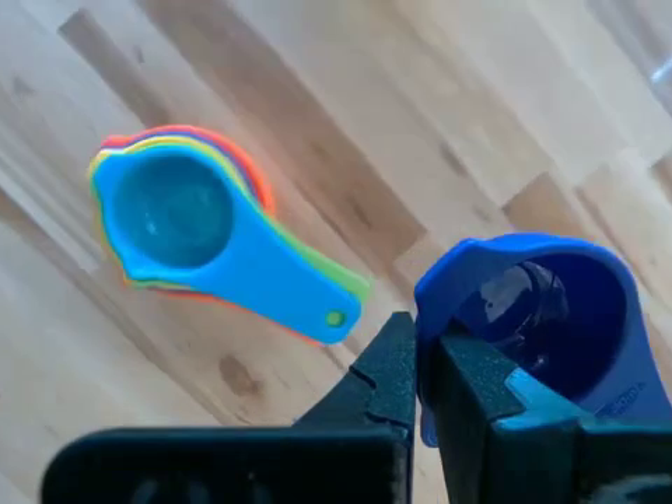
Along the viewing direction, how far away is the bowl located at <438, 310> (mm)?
About 93 millimeters.
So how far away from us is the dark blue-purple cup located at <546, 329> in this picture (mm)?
About 120 millimeters.
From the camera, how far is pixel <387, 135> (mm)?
About 277 millimeters.
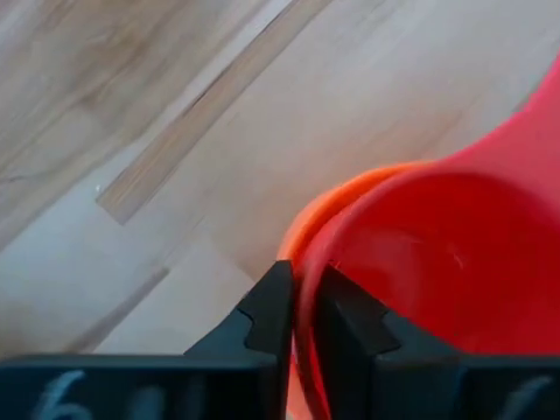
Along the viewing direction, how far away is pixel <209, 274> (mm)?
About 165 millimeters.
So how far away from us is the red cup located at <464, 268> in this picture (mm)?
About 141 millimeters.
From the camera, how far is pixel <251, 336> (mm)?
About 63 millimeters.
